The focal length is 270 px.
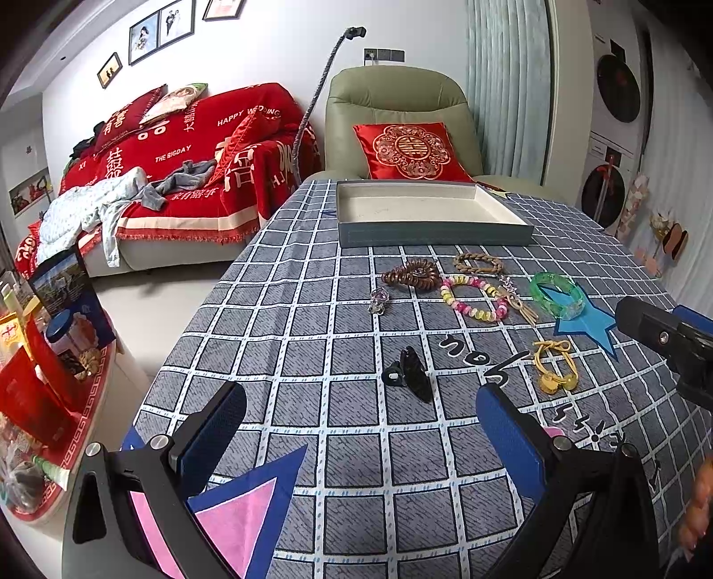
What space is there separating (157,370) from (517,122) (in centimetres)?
187.1

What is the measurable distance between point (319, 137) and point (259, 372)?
1.650m

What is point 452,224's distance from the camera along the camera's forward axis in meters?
0.330

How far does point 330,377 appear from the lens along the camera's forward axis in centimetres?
19.8

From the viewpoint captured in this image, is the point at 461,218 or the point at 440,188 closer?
the point at 461,218

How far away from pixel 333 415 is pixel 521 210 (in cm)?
55.4

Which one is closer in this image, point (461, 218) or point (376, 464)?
point (376, 464)

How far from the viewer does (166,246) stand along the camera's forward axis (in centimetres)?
103.9

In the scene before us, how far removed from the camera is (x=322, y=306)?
26.1 centimetres

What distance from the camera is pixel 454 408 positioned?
173 millimetres

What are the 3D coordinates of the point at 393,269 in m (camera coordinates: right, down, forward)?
(0.037, -0.037, 0.292)

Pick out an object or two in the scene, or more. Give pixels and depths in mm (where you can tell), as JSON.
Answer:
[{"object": "green bangle", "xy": [557, 295]}, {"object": "shallow grey tray", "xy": [435, 234], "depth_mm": 340}, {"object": "small silver charm", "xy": [378, 299], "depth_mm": 257}, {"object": "pastel bead bracelet", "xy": [473, 297]}, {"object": "gold hair tie", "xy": [553, 368]}, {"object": "black hair clip", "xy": [410, 374], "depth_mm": 174}]

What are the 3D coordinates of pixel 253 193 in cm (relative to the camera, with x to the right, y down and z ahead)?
(-39.4, -41.3, 90.7)

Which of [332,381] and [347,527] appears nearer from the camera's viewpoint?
[347,527]

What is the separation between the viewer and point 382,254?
1.090ft

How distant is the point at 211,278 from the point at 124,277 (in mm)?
831

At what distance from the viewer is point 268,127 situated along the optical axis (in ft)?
3.369

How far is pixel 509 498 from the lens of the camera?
0.117m
